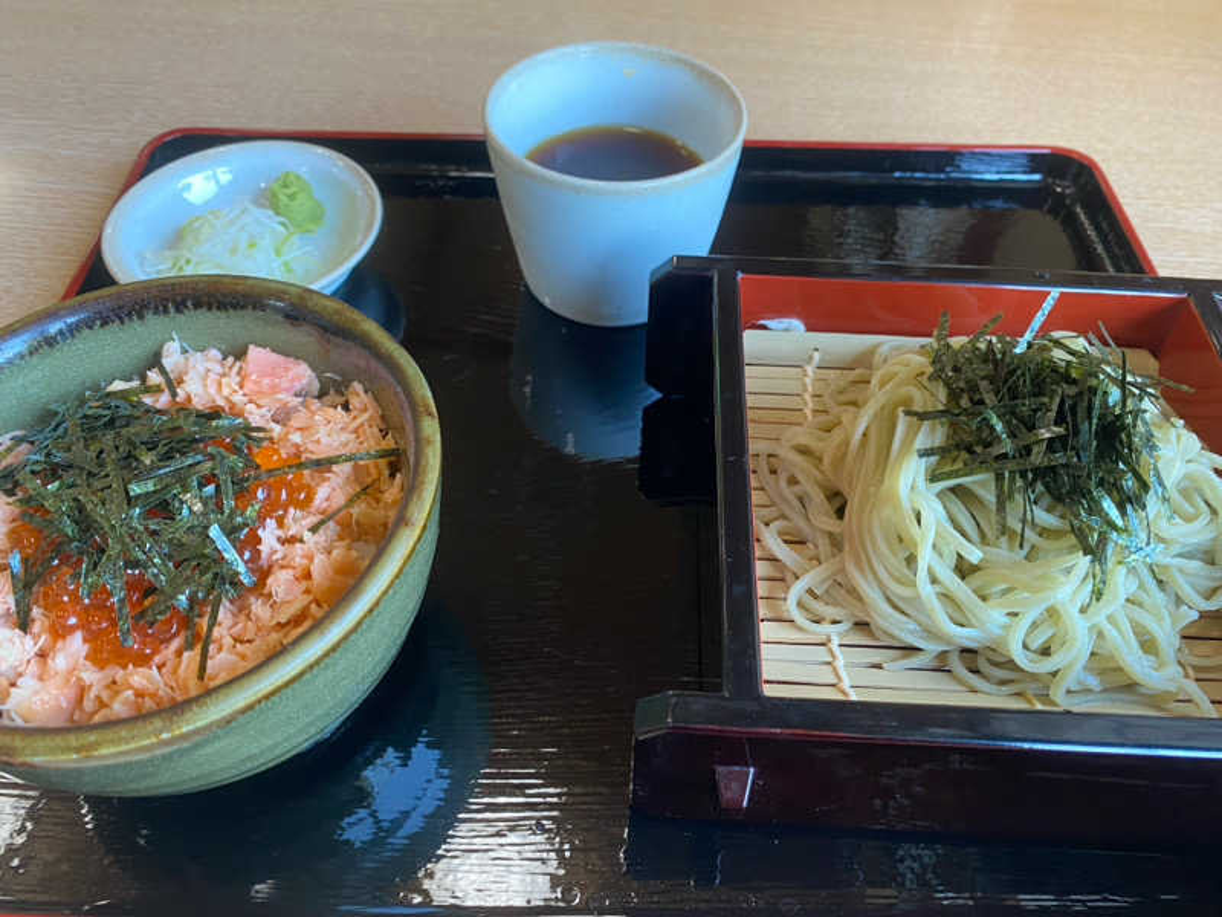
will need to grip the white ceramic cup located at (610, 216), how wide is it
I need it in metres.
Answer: 0.075 m
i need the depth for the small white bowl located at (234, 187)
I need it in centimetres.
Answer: 43.4 cm
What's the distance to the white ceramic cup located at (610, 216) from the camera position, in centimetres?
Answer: 36.9 cm
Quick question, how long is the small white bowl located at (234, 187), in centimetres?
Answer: 8.9 cm
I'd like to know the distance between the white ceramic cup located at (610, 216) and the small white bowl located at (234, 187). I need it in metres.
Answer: 0.145 m
